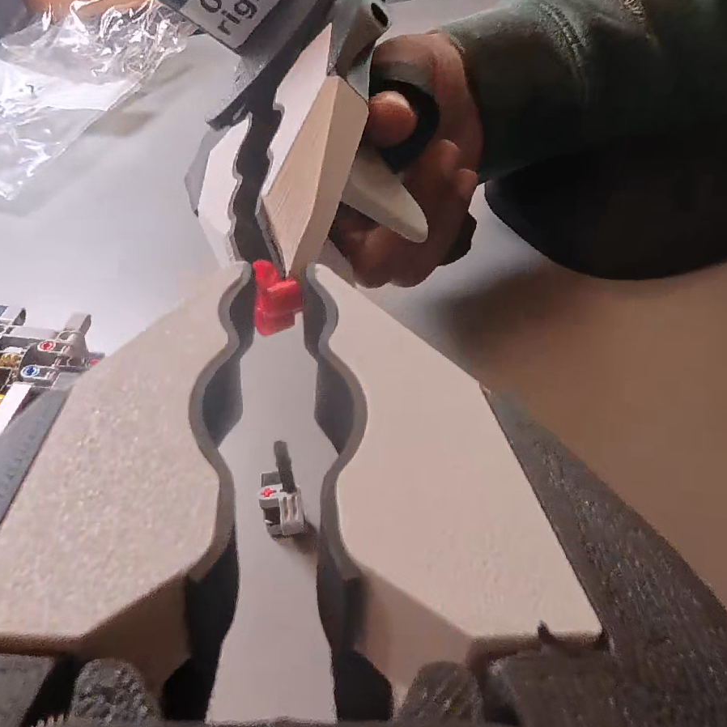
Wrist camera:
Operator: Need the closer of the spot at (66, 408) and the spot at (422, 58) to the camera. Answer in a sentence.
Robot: That's the spot at (66, 408).
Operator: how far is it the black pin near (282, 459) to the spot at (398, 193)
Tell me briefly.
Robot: Roughly 10.0 cm in a straight line.
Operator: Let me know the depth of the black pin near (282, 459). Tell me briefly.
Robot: Close to 23.2 cm.
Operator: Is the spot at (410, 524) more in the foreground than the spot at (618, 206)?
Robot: Yes
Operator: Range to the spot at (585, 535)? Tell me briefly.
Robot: Depth: 7.9 cm.
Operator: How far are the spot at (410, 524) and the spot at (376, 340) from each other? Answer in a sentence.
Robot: I'd say 3.8 cm.
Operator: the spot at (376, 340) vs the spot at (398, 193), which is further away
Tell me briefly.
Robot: Farther: the spot at (398, 193)
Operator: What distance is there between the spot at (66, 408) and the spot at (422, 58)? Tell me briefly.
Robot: Approximately 20.3 cm.
